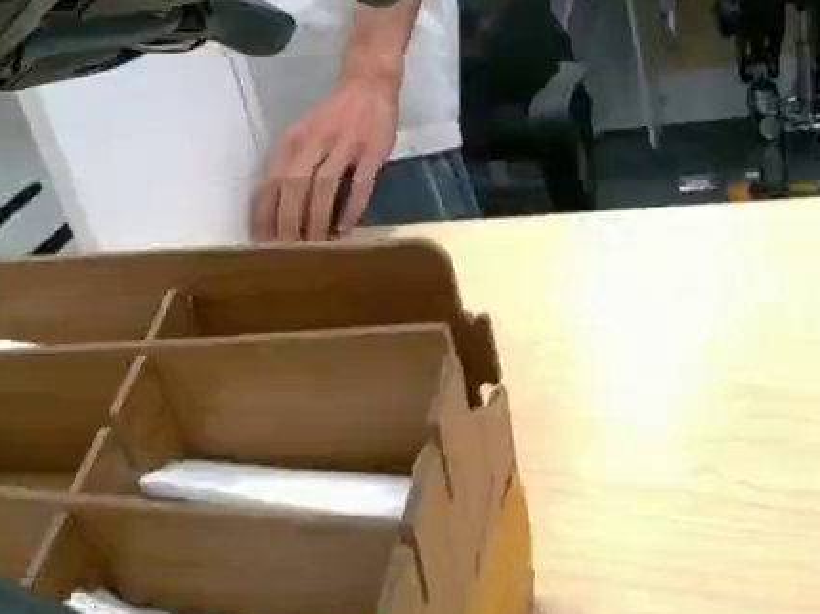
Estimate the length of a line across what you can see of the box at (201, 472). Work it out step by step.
True size ~ 10.7 cm
Edges: (165, 609), (261, 248)
Apparent size = sqrt((261 - 165)**2 + (609 - 248)**2) = 374 px
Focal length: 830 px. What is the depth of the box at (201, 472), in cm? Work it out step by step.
Depth = focal length * true size / apparent size = 830 * 10.7 / 374 = 23.7 cm
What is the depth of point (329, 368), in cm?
23.7
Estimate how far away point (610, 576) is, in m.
0.292
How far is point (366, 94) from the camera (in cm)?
66.1
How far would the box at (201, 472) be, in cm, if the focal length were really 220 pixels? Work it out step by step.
Depth = focal length * true size / apparent size = 220 * 10.7 / 374 = 6.3 cm
